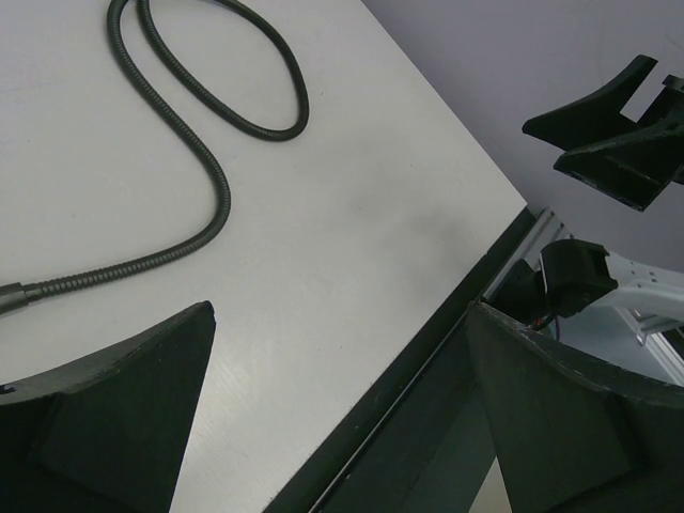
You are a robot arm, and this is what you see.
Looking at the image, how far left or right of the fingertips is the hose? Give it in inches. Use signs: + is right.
-9.6
